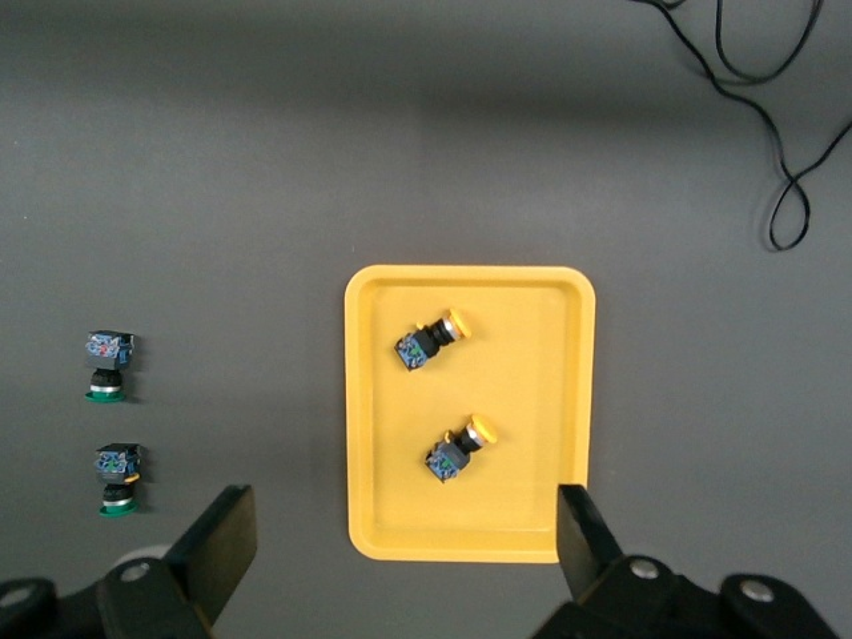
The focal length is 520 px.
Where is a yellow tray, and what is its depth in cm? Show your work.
Position in the image: (522, 372)
Edges: (467, 560), (470, 266)
Apparent size = √((470 − 467)² + (560 − 266)²) = 294 px
Physical size ≈ 33.0 cm
Distance = focal length × physical size / apparent size = 520 × 33.0 / 294 = 58.4 cm
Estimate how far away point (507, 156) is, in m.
0.56
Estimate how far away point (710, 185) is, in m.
0.55
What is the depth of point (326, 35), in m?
0.55
